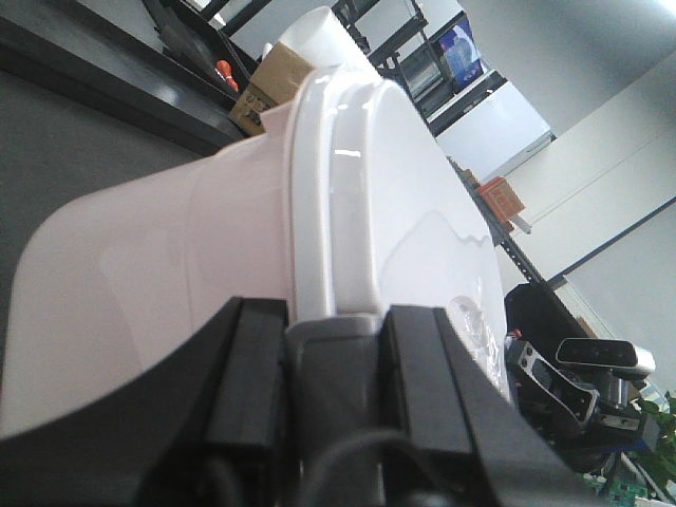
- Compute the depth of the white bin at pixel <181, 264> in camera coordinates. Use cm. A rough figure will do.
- About 15 centimeters.
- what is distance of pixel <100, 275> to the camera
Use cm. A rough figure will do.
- Somewhere near 16 centimeters.
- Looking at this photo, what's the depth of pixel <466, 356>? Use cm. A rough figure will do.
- I'd estimate 9 centimeters.
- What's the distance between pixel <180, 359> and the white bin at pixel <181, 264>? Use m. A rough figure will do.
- About 0.06 meters, straight-line.
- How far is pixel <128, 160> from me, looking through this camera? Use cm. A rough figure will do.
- Depth: 83 centimeters.
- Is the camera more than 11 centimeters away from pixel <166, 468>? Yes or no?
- No
